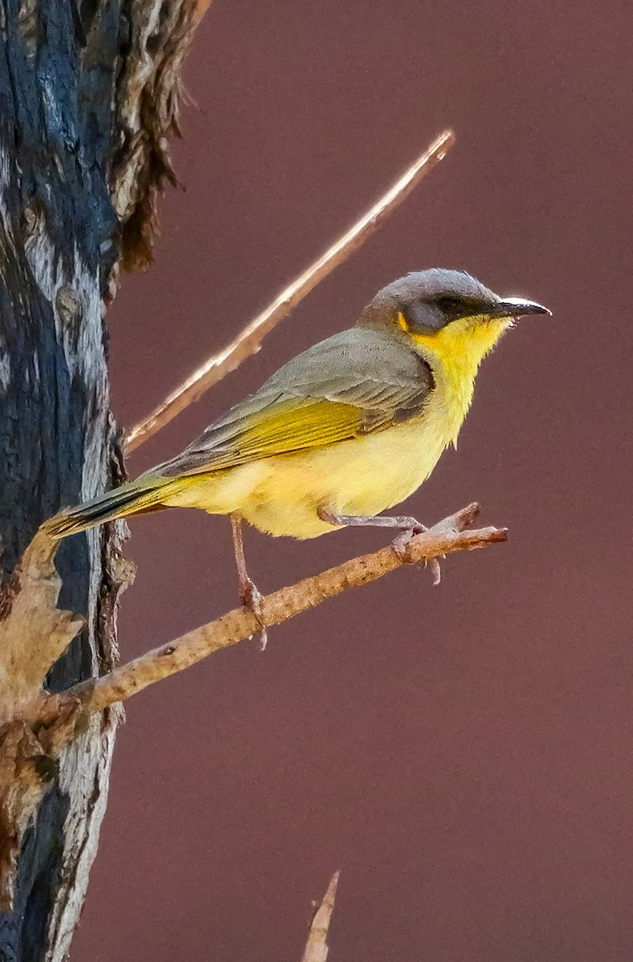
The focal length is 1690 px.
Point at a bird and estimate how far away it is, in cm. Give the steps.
Position in the image: (335, 425)
Edge pixels: (54, 537), (535, 302)
Size in pixels = sqrt((535 - 54)**2 + (537 - 302)**2) = 535 px
True size ~ 15.5 cm
Distance from the camera = focal length * true size / size in pixels = 1690 * 15.5 / 535 = 49.0 cm
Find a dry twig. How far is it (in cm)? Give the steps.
Position in the image: (270, 616)
Edge pixels: (36, 716), (505, 531)
Size in pixels = sqrt((505 - 36)**2 + (716 - 531)**2) = 504 px
True size ~ 12.8 cm
Distance from the camera = focal length * true size / size in pixels = 1690 * 12.8 / 504 = 42.9 cm
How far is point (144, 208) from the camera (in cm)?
52.6
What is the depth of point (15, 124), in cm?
47.4
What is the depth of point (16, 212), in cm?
47.1
